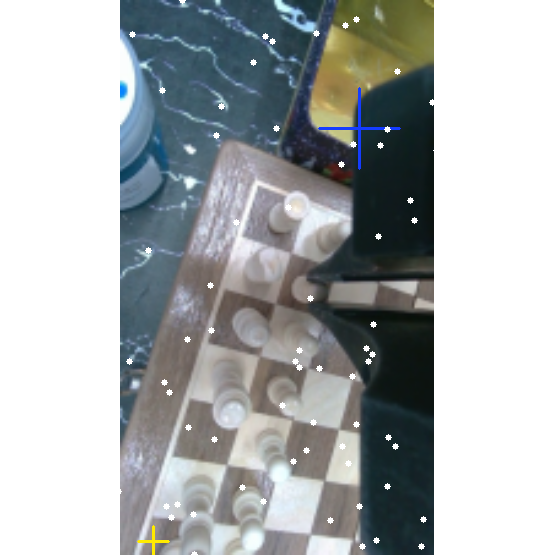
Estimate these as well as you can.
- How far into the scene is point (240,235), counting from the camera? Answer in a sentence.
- Looking through the camera, point (240,235) is about 16 cm away.
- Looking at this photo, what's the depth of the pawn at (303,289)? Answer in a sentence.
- The camera depth at the pawn at (303,289) is 15 cm.
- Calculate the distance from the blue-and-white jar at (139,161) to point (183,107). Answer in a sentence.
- Going straight from the blue-and-white jar at (139,161) to point (183,107) covers 7 cm.
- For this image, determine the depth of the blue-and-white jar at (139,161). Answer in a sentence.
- In this image, the depth of the blue-and-white jar at (139,161) is roughly 13 cm.
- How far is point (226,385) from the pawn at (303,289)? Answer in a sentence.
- The estimated distance from the pawn at (303,289) to point (226,385) is 6 cm.
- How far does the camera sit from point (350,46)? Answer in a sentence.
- Measured from the camera, point (350,46) is 20 cm away.
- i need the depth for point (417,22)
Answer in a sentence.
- The camera sees point (417,22) at a depth of 21 cm.
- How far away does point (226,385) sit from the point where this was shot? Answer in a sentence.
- Looking through the camera, point (226,385) is about 12 cm away.
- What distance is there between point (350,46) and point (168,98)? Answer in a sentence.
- Point (350,46) and point (168,98) are 13 cm apart.
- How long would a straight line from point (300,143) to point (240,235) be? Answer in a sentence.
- The distance from point (300,143) to point (240,235) is 6 cm.
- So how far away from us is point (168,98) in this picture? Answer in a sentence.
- From the viewpoint of this photo, point (168,98) is 17 cm away.
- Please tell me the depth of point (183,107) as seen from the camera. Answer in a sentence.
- The range from the camera to point (183,107) is 18 cm.
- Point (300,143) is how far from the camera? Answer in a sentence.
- Looking through the camera, point (300,143) is about 15 cm away.
